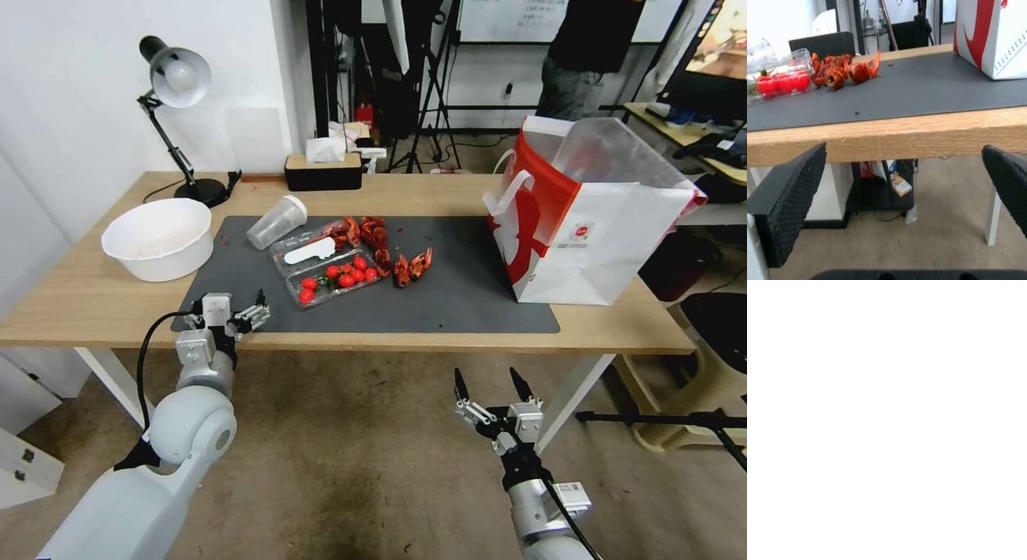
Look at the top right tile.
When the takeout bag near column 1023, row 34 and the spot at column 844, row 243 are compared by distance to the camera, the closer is the takeout bag near column 1023, row 34.
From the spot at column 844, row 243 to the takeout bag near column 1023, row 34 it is 42.8 inches.
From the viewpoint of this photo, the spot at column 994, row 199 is 34.7 inches away.
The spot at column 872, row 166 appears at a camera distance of 52.6 inches.
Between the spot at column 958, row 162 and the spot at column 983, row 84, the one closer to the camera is the spot at column 983, row 84.
